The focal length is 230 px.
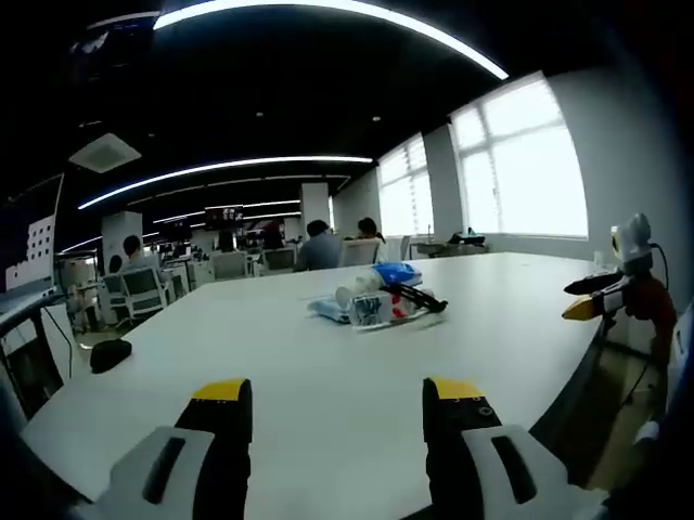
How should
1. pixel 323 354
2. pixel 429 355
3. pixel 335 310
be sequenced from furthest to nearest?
pixel 335 310
pixel 323 354
pixel 429 355

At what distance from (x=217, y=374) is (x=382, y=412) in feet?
0.692

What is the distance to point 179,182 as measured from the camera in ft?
12.868

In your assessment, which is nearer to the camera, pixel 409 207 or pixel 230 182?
pixel 409 207

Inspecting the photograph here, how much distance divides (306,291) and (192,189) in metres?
5.461

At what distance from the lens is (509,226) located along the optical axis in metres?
2.055

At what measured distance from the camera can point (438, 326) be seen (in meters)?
0.357

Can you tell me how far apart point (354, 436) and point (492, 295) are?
19.46 inches

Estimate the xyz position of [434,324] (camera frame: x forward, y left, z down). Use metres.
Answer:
(0.366, -0.156, 0.084)

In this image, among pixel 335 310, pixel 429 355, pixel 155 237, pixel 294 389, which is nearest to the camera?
pixel 294 389

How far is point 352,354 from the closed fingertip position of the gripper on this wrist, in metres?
0.183

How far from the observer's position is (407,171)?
389.4 cm

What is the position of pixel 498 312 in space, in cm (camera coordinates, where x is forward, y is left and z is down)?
(36.7, -30.0, 7.2)

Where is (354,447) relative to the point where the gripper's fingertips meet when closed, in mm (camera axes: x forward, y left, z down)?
(14, -11, 81)

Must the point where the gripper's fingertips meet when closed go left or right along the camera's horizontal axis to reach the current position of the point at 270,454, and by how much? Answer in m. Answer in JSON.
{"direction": "left", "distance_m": 0.053}

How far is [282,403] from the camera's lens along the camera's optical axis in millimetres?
198

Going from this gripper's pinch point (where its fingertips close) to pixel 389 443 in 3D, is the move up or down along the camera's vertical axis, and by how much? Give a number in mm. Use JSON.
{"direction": "down", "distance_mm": 78}

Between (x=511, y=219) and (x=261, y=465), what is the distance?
9.224 feet

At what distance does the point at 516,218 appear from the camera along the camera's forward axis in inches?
75.89

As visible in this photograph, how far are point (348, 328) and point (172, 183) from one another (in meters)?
5.620

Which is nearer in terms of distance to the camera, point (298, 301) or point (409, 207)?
point (298, 301)

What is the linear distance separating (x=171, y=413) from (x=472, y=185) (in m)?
3.270

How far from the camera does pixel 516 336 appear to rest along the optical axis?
0.866 ft

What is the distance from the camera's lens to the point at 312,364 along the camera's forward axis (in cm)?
27.8

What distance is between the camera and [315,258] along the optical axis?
77.65 inches

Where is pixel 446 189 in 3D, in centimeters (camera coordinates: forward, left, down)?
(297.2, -151.4, -126.9)

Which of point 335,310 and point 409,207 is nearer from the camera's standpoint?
point 335,310
